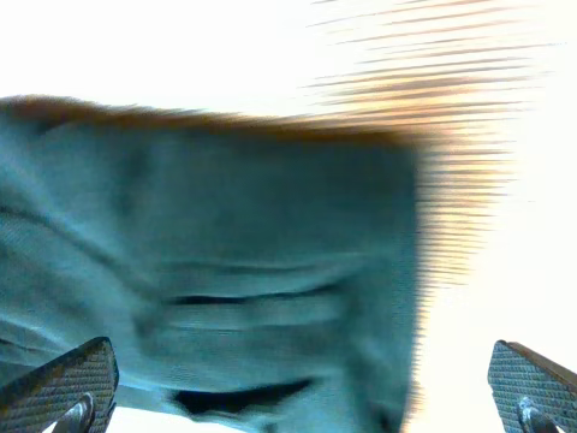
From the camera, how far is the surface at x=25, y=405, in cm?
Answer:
6.7
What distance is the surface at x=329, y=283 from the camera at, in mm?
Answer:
103
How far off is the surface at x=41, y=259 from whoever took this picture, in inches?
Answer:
4.5
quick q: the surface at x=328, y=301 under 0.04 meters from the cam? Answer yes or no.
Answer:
no
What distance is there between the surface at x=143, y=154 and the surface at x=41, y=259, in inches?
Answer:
1.9
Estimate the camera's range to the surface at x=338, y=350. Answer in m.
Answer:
0.115
